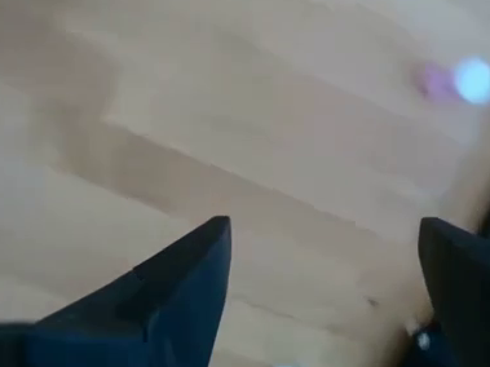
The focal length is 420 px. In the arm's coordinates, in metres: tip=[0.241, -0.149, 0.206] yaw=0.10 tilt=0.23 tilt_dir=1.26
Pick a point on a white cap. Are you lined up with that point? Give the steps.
White cap: pixel (476, 79)
Where the gripper would land: (279, 140)
Error right in the image ≈ 0.162 m
Error up in the image ≈ 0.048 m
Image right, in the arm's axes = (cos(yaw), sin(yaw)) = (cos(0.10), sin(0.10)) = (0.995, 0.100)
Image up, in the arm's axes = (-sin(yaw), cos(yaw)) = (-0.100, 0.995)
Move = error right · image right + error up · image up = 0.162 · (0.995, 0.100) + 0.048 · (-0.100, 0.995) = (0.156, 0.064) m
New position = tip + move = (0.241, -0.149) + (0.156, 0.064) = (0.397, -0.085) m
Length of the move = √(0.156² + 0.064²) = 0.169 m
Lined up (within 0.02 m)? 0.169 ≥ 0.02, so no
